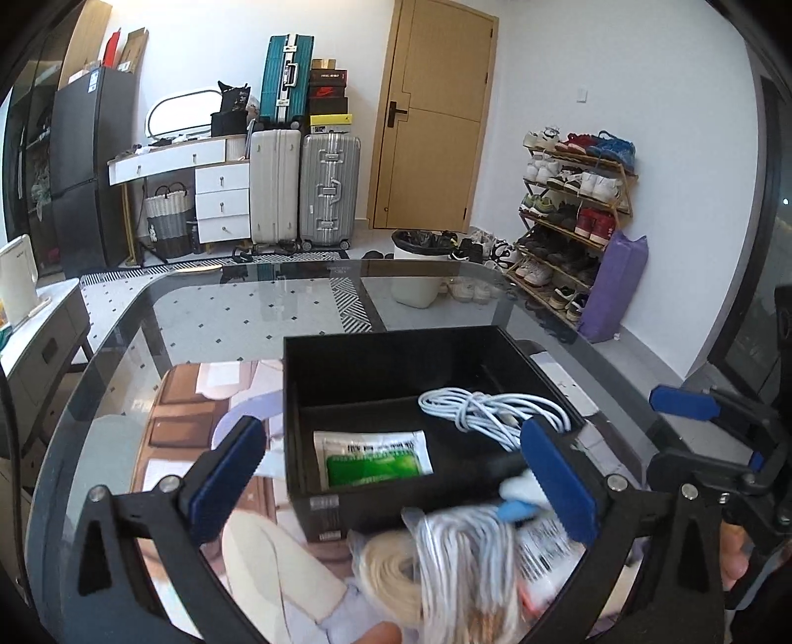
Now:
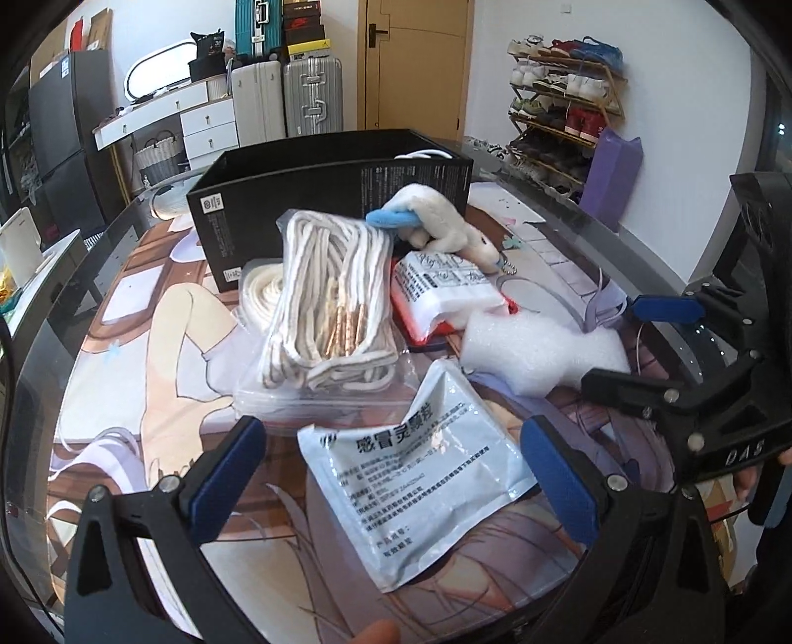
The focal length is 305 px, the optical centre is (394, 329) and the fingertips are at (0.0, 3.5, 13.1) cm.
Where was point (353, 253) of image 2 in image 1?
[489, 554]
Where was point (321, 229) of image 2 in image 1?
[460, 534]
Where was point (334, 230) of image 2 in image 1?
[469, 530]
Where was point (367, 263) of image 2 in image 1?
[502, 564]
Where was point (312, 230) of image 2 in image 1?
[454, 536]
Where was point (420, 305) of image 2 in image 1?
[536, 587]
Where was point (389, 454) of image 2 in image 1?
out of view
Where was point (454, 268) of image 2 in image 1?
[556, 536]
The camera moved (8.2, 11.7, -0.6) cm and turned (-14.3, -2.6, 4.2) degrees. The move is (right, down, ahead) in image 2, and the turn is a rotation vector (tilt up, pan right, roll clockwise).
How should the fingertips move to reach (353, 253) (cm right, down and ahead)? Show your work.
Same point in image 1: (489, 554)
Lens distortion: too large to triangulate
Depth ≈ 14.2 cm
Right of the camera = (x − centre x) × depth / focal length = (353 − 394) × 14.2 / 305 = -1.9 cm
Down from the camera = (y − centre y) × depth / focal length = (253 − 329) × 14.2 / 305 = -3.5 cm
Offset = (right, down, depth) − fingertips = (-1.9, -3.5, 14.2) − (0.0, 3.5, 13.1) = (-1.9, -7.0, 1.1) cm
Would the fingertips close on that exact spot? no
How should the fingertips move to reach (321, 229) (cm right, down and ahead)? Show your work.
Same point in image 1: (460, 534)
Lens distortion: too large to triangulate
Depth ≈ 14.3 cm
Right of the camera ≈ -3.7 cm
Down from the camera ≈ -5.0 cm
Offset = (right, down, depth) − fingertips = (-3.7, -5.0, 14.3) − (0.0, 3.5, 13.1) = (-3.7, -8.5, 1.2) cm
Would the fingertips close on that exact spot? no
